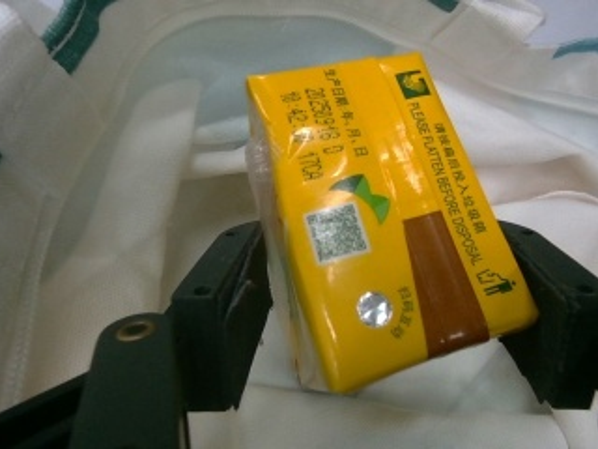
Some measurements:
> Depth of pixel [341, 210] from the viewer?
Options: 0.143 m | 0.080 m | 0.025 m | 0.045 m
0.080 m
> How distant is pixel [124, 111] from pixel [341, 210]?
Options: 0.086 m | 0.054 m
0.086 m
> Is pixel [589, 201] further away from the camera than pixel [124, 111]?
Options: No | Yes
Yes
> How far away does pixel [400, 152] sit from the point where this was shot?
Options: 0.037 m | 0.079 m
0.079 m
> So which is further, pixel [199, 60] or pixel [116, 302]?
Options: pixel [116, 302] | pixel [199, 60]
pixel [199, 60]
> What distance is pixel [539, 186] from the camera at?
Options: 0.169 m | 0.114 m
0.169 m
